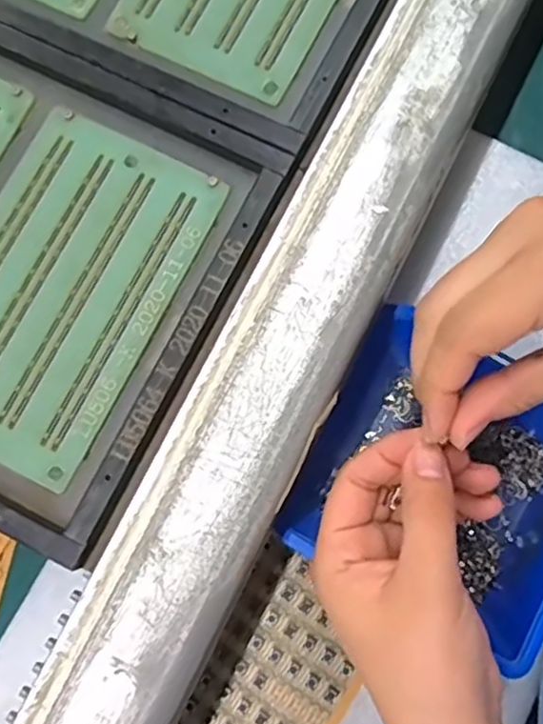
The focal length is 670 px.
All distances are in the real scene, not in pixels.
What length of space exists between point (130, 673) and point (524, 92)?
36.9 centimetres

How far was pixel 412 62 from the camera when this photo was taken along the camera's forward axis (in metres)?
0.27

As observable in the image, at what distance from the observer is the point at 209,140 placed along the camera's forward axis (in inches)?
10.80

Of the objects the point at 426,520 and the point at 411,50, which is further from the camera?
the point at 411,50

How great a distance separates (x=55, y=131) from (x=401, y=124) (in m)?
0.14

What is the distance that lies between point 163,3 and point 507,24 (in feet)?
0.49

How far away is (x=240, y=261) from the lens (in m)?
0.26

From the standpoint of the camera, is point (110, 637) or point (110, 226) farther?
point (110, 226)

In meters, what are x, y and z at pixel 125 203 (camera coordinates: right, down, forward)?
(-0.060, -0.066, 0.282)

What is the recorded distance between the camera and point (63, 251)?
0.917 feet

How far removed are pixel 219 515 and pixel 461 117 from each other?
0.19m

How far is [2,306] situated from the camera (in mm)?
277

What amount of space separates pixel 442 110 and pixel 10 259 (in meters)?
0.19

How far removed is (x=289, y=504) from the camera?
0.33 m

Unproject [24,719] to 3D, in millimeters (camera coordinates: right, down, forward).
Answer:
(-87, 127, 244)

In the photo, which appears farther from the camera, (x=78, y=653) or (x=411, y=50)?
(x=411, y=50)

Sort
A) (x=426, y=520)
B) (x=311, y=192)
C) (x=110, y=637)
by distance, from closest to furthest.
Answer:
(x=426, y=520) → (x=110, y=637) → (x=311, y=192)

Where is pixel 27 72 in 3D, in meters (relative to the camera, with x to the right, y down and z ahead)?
(-0.104, -0.124, 0.293)

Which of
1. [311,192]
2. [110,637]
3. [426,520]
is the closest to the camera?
[426,520]

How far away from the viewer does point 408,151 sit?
26.6 cm

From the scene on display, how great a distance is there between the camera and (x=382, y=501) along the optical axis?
0.864 ft

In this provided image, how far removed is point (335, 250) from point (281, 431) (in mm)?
74

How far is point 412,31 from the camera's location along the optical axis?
27.5 cm
